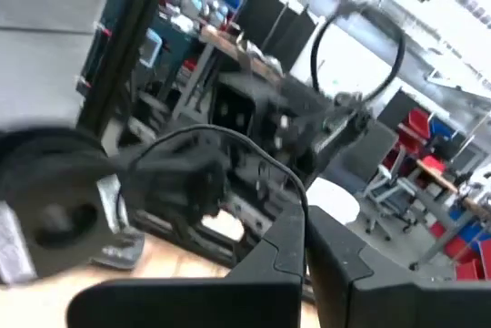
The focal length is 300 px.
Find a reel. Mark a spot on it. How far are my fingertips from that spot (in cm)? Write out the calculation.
Where the fingertips would meet: pixel (305, 215), depth: about 10.9 cm
Reel: pixel (52, 226), depth: about 12.2 cm
Ahead = object depth - fingertip depth = 12.2 - 10.9 = 1.3 cm
Right of the fingertips: about -10.5 cm
Down from the fingertips: about 0.7 cm
Distance = sqrt(ahead^2 + right^2 + down^2) = sqrt(1.3^2 + (-10.5)^2 + 0.7^2) = 10.6 cm
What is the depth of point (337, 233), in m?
0.080
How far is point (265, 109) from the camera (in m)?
0.225
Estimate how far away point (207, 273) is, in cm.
55.1
